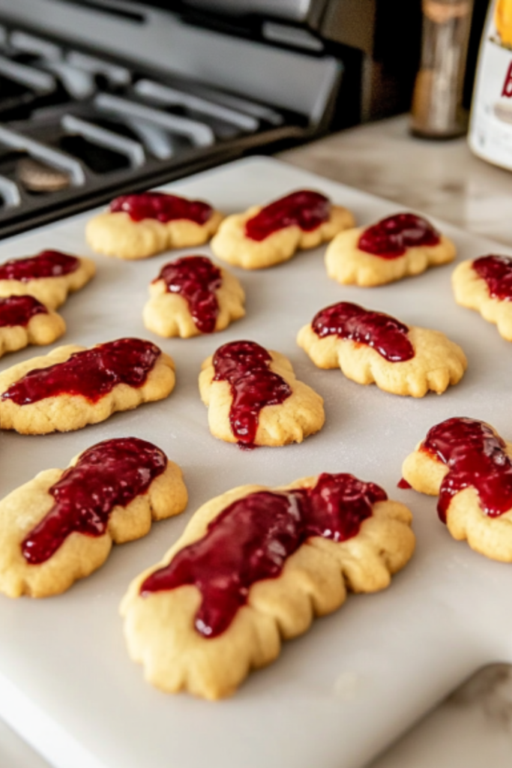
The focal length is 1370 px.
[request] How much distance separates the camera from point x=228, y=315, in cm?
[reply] about 51.1 centimetres
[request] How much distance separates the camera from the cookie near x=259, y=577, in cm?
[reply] about 37.1 centimetres
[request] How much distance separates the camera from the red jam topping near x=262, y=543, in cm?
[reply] about 37.8 centimetres
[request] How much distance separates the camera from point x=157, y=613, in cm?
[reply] about 36.3 centimetres
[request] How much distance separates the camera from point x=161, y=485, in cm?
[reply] about 41.5 centimetres
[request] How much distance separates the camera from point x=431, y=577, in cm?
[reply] about 39.1 centimetres
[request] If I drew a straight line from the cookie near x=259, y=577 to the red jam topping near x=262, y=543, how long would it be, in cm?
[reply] about 1.1 centimetres
